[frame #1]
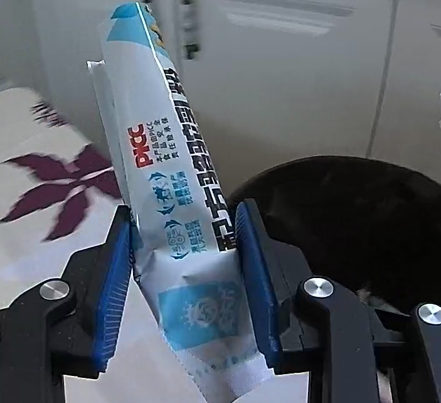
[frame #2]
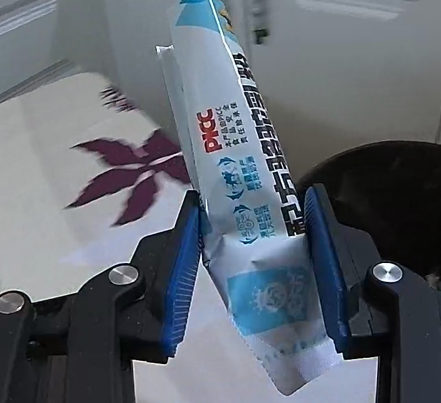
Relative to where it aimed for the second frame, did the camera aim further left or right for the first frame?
right
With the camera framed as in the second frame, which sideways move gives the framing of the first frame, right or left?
right
